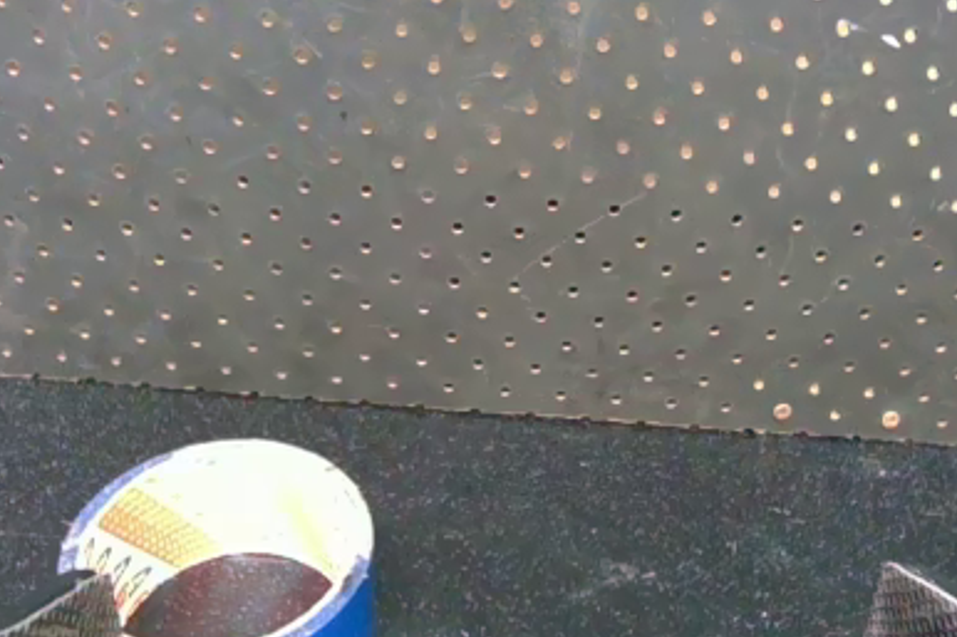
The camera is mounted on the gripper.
Input: Quick check: fingertips to the tape roll near (229, 531), along the approach axis, how far?
Output: 147 mm
Input: Is the tape roll near (229, 531) leftwards compared to the claw?
Output: yes
